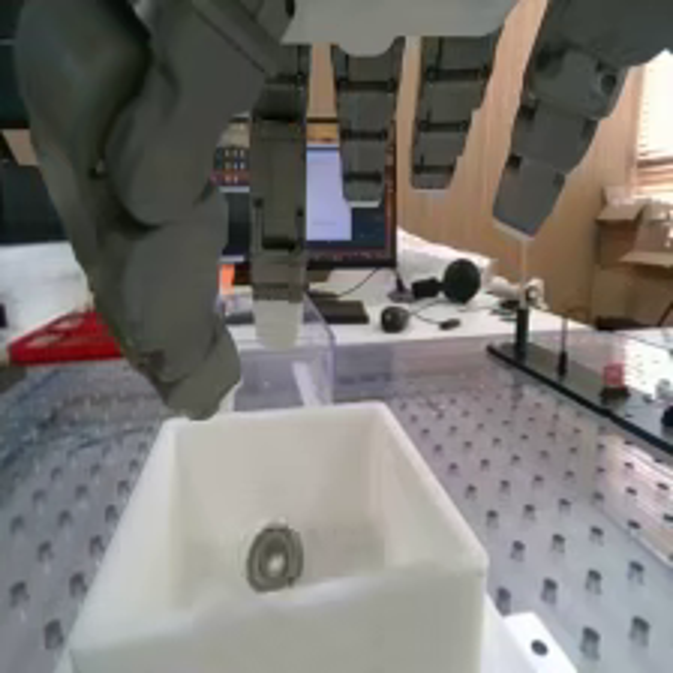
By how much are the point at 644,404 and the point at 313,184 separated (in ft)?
3.10

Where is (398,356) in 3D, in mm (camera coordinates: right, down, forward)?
(74, 20, 533)

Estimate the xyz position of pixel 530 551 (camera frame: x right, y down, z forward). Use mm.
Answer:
(100, 86, 215)

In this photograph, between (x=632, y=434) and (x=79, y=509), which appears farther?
(x=632, y=434)

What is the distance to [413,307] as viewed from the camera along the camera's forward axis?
1.16m

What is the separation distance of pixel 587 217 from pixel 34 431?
3.70 meters

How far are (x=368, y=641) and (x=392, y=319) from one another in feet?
2.67

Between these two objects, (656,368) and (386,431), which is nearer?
(386,431)

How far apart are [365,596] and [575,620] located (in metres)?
0.12

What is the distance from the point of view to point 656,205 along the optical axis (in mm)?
2923

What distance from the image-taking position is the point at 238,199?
1.15 metres

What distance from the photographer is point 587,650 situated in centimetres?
16.5

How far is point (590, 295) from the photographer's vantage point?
3333mm

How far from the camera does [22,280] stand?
963 millimetres

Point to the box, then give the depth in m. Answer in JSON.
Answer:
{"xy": [286, 641], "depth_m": 0.109}

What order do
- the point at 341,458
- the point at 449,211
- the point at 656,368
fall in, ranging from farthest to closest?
the point at 449,211, the point at 656,368, the point at 341,458

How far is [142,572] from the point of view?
13.5 centimetres

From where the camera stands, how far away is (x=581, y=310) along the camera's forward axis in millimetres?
3336
